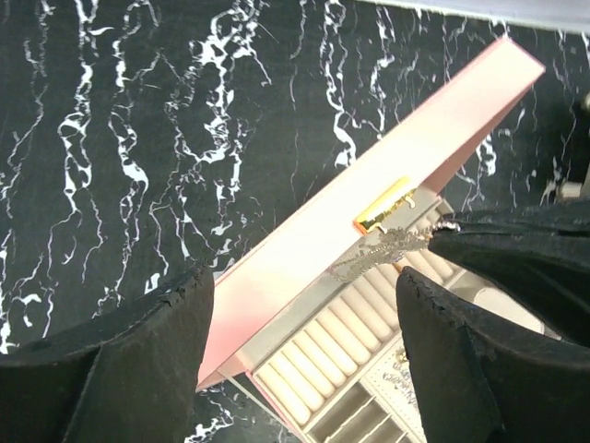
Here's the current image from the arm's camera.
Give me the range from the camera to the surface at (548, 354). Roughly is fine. 0.07m or so.
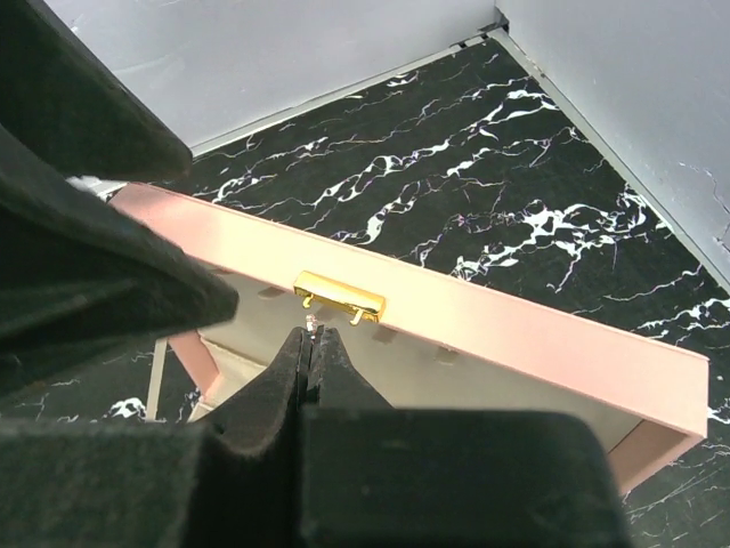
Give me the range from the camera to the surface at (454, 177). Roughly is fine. 0.50m or so.
